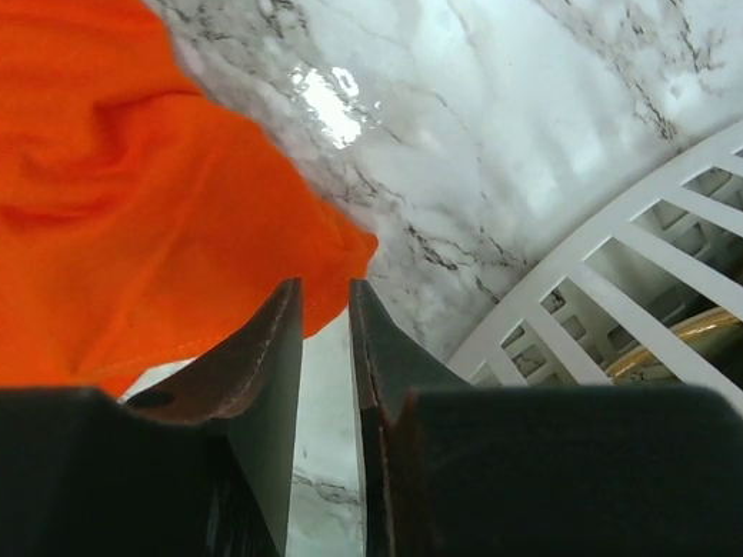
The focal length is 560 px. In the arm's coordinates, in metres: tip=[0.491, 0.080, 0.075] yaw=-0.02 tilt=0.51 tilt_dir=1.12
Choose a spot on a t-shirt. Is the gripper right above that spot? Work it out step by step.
T-shirt: pixel (59, 157)
Where the gripper would land: (303, 233)
Offset right in the image ~ -0.066 m
Offset up in the image ~ 0.033 m
Image right, in the arm's axes = (cos(yaw), sin(yaw)) = (cos(-0.02), sin(-0.02)) = (1.000, -0.020)
Image up, in the arm's axes = (-sin(yaw), cos(yaw)) = (0.020, 1.000)
Move = offset right * image right + offset up * image up = -0.066 * (1.000, -0.020) + 0.033 * (0.020, 1.000) = (-0.065, 0.034) m
Target = tip + move = (0.491, 0.080) + (-0.065, 0.034) = (0.426, 0.114) m
Distance to move = sqrt((-0.065)**2 + 0.034**2) = 0.073 m
Lined up (within 0.02 m)? 0.073 >= 0.02, so no
